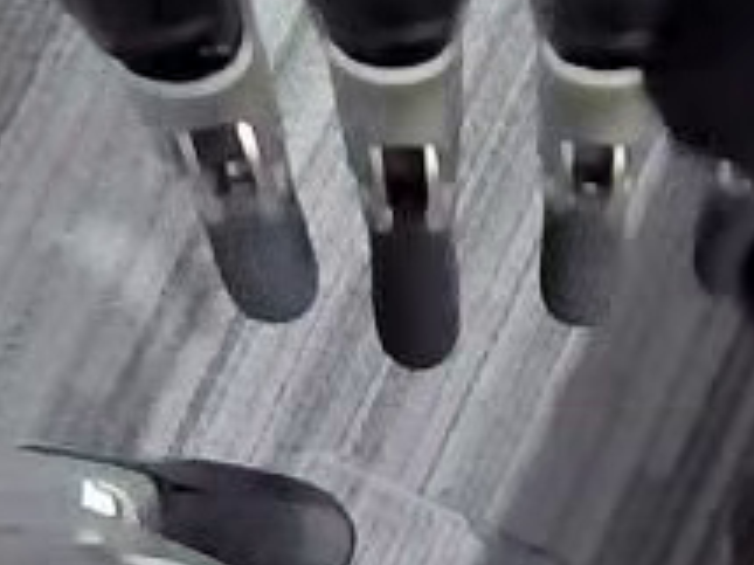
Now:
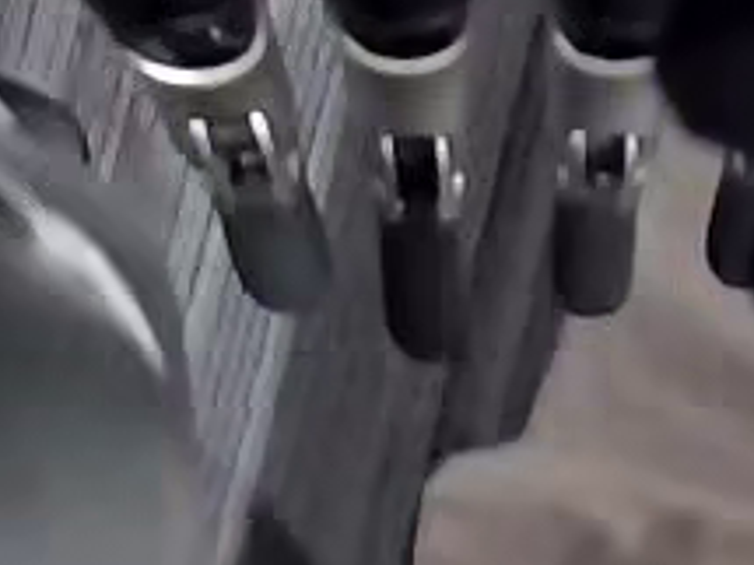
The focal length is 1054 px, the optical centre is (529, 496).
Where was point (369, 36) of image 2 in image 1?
on the gripper
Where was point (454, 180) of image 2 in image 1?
on the gripper
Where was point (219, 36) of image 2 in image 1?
on the gripper
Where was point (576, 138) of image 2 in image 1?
on the gripper
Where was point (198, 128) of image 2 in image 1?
on the gripper
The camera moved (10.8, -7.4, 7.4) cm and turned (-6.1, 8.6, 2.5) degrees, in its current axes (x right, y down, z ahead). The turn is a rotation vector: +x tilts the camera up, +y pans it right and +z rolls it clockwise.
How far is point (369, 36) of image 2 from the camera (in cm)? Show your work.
Match in image 1: it moves with the camera, so can't triangulate
Depth ≈ 10.5 cm
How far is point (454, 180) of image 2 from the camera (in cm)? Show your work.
Match in image 1: it moves with the camera, so can't triangulate
Depth ≈ 15.0 cm
